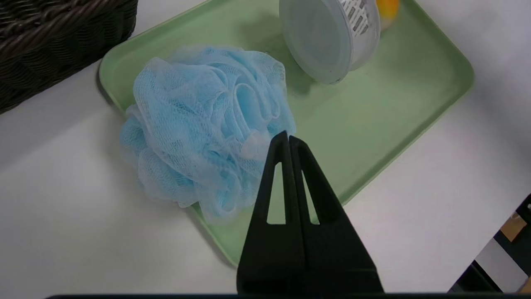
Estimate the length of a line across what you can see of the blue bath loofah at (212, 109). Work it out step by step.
Physical size ~ 12.1 cm
Edges: (175, 201), (238, 48)
Apparent size = sqrt((238 - 175)**2 + (201 - 48)**2) = 165 px
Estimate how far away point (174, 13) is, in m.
0.305
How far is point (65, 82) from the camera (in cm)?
26.6
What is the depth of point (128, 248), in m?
0.240
